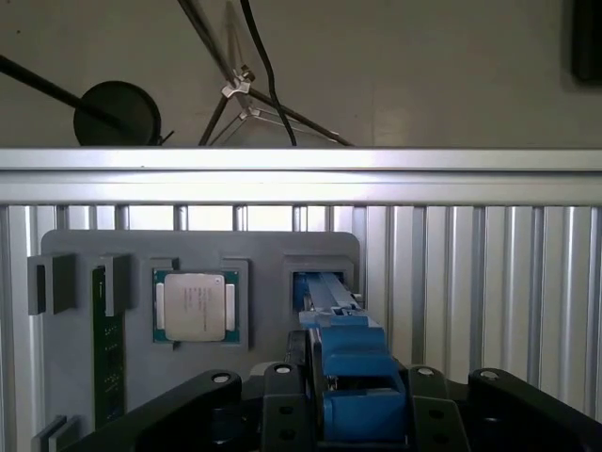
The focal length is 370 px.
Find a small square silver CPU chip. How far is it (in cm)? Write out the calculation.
Pixel: (195, 296)
Opposite edges: (194, 273), (194, 341)
Span in pixels = 341 − 273 = 68 px
Physical span ≈ 4.3 cm
Distance from the camera = focal length × physical span ÷ span in pixels = 370 × 4.3 ÷ 68 = 23.4 cm
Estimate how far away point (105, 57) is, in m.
1.019
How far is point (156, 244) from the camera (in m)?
0.245
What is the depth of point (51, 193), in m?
0.251
